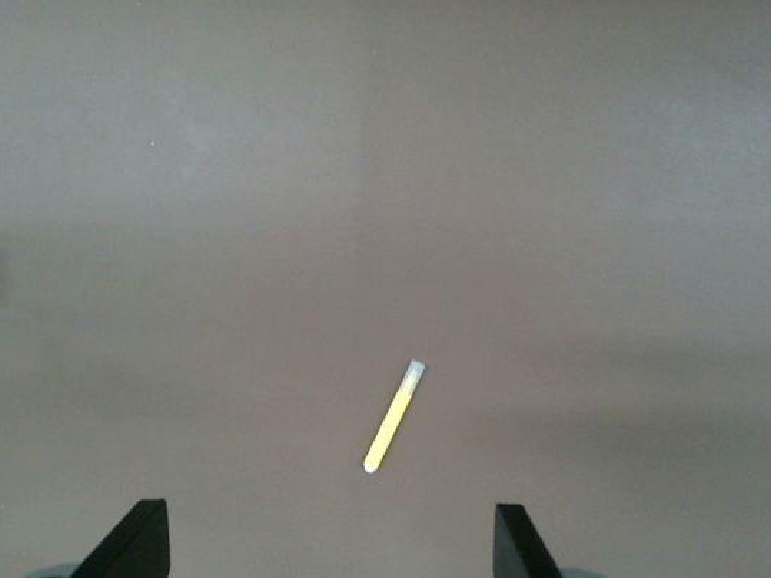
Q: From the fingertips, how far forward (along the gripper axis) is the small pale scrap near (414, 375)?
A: 41.2 centimeters
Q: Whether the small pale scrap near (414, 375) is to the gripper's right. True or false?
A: True
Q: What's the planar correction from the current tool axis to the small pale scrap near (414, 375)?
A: 5.6 centimeters to the right / 5.2 centimeters down
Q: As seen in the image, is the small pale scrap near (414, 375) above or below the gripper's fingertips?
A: Above
